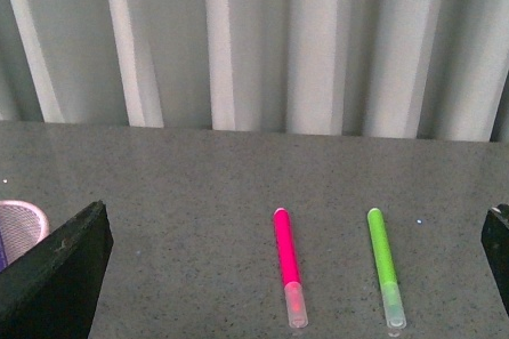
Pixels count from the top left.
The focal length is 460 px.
Q: Cropping away the half of the image with the green marker at column 381, row 249, which half would be kept, left or right?
A: left
Q: In a left-right mirrored copy of the photo, which side of the pink pen at column 282, row 224 is the green marker at column 381, row 249 on, left or right?
A: left
